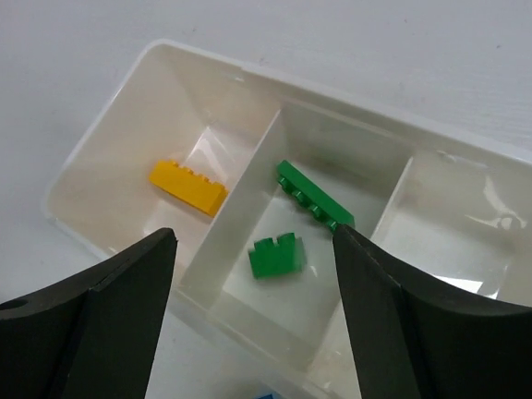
In a swap of the yellow-orange lego near (186, 185) and the long studded green lego near (327, 211), is the yellow-orange lego near (186, 185)'s trip across the image toward the left or right?
[a] right [b] left
a

To stop the long studded green lego near (327, 211) from being pushed sideways into the yellow-orange lego near (186, 185), which side of the long studded green lego near (327, 211) should a stopper go on, left or right, as the camera sees it?
[a] right [b] left
b

To make the centring error on the white tray near (463, 205) worse, should the camera be rotated right or left?
[a] right [b] left
b

